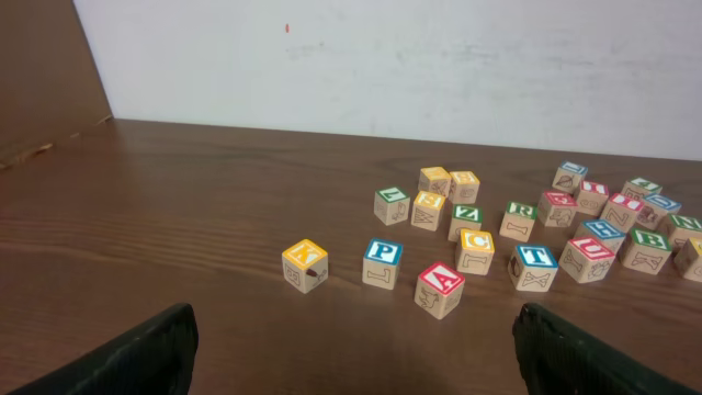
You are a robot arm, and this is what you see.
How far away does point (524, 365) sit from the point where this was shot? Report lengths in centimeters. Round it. Approximately 9 cm.
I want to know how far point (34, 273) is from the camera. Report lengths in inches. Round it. Approximately 13 in.
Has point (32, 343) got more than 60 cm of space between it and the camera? Nope.
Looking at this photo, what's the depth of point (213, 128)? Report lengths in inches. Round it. Approximately 25 in.
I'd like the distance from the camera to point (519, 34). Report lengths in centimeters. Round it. Approximately 51 cm.
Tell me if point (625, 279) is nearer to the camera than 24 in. Yep.
